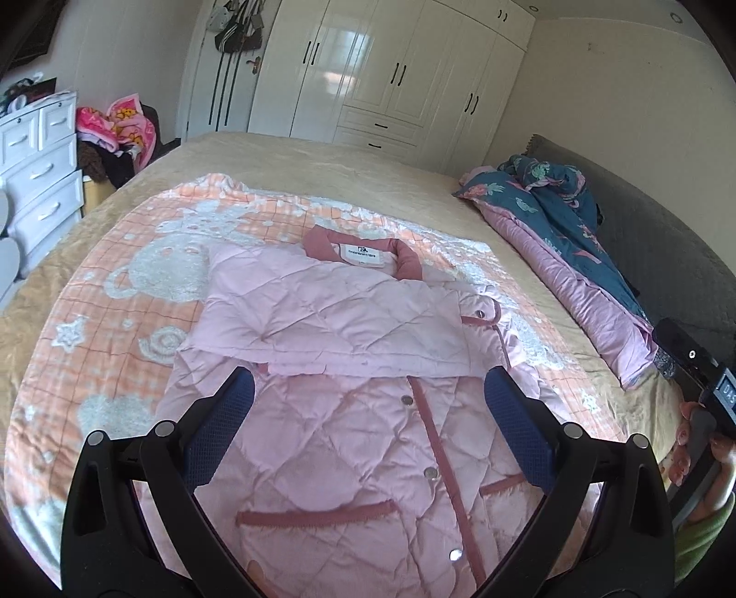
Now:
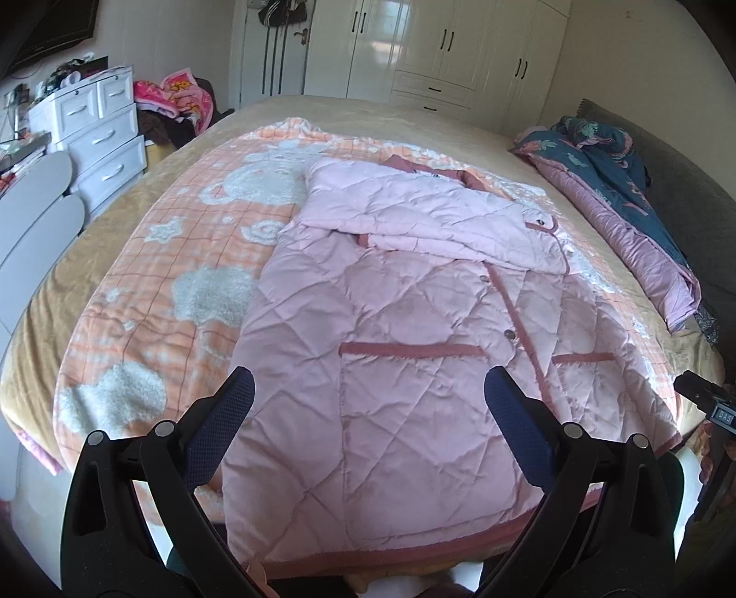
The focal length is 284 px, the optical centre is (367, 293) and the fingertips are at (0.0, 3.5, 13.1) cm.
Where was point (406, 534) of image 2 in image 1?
out of view
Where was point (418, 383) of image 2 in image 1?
[318, 555]
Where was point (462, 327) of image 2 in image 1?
[372, 480]
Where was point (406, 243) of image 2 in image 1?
[313, 369]
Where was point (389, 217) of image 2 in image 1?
[291, 344]
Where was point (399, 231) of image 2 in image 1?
[303, 361]
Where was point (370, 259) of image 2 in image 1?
[270, 396]
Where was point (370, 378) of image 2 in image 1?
[268, 551]
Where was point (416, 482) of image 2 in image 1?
out of view
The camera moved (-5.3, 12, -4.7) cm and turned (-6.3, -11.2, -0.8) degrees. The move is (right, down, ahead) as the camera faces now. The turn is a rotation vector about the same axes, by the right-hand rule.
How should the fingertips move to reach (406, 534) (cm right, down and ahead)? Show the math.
In image 1: out of view, so can't triangulate
Depth ≈ 15.1 cm
Right of the camera ≈ 2.8 cm
Down from the camera ≈ 17.8 cm
From the fingertips = (right, down, depth) − fingertips = (2.8, 17.8, 15.1) − (0.0, 3.5, 13.1) = (2.8, 14.3, 2.0) cm
Would closing now pinch that exact spot? no
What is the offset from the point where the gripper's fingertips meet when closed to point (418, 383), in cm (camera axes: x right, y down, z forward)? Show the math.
In image 1: (318, 555)
Lens distortion: too large to triangulate
Depth ≈ 23.1 cm
Right of the camera ≈ 4.3 cm
Down from the camera ≈ 7.7 cm
From the fingertips = (right, down, depth) − fingertips = (4.3, 7.7, 23.1) − (0.0, 3.5, 13.1) = (4.3, 4.2, 10.0) cm
Would closing now pinch that exact spot? no
